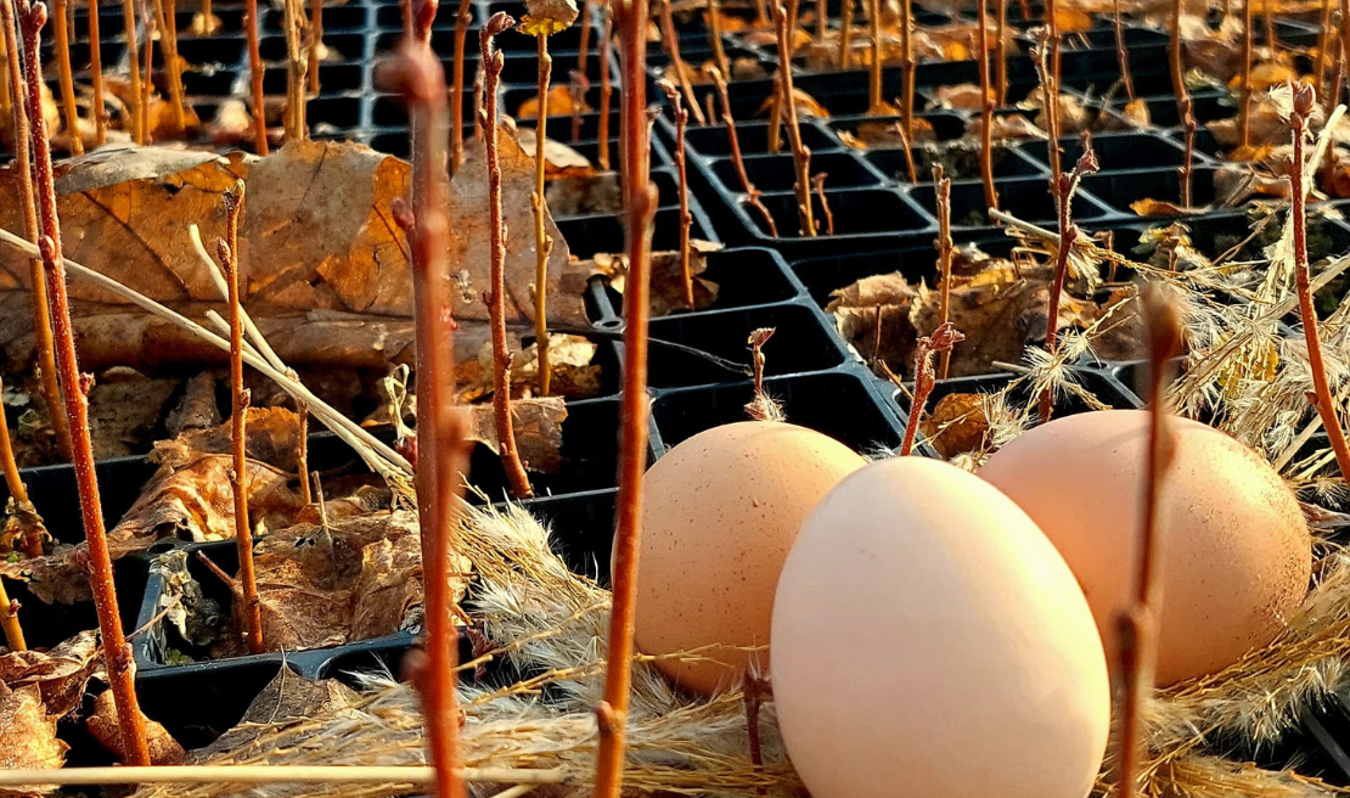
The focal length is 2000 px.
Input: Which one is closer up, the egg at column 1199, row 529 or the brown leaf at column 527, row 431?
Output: the egg
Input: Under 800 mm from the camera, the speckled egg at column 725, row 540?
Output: yes
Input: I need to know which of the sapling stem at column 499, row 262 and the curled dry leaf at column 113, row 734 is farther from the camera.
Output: the sapling stem
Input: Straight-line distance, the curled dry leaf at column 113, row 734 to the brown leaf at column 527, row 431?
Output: 139 mm
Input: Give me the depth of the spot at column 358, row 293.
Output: 522 mm
